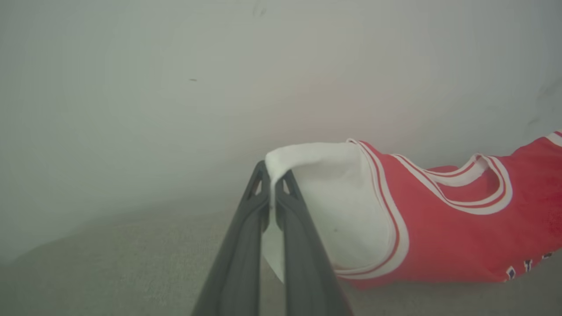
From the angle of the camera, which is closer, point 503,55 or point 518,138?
point 503,55

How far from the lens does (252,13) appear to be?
1.002 ft

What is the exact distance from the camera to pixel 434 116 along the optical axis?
43.2 centimetres

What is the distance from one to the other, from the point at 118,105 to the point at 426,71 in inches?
21.02

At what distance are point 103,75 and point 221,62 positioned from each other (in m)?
0.182

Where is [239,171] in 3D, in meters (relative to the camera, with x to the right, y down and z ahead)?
(-0.081, 0.041, 0.441)

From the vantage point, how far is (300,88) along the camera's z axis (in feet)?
1.213

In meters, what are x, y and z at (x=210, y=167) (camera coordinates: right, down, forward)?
(-0.138, 0.032, 0.428)

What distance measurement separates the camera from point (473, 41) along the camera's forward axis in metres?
0.363

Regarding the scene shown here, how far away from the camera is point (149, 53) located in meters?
0.314

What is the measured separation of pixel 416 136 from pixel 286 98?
294 mm

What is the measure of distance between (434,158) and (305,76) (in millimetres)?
368

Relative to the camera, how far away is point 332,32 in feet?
1.086

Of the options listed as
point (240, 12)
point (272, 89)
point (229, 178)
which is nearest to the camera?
point (240, 12)

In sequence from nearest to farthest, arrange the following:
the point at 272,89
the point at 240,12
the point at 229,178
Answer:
the point at 240,12 → the point at 272,89 → the point at 229,178

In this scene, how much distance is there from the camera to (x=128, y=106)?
0.348 m

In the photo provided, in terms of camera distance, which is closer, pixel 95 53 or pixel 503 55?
pixel 95 53

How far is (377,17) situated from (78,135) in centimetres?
53.4

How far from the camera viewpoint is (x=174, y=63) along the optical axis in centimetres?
32.5

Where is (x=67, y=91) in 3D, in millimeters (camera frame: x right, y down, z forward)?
(-333, -96, 323)

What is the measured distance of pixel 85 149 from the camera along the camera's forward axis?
377mm

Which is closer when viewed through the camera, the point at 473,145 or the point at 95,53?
the point at 95,53

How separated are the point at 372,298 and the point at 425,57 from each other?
386 millimetres
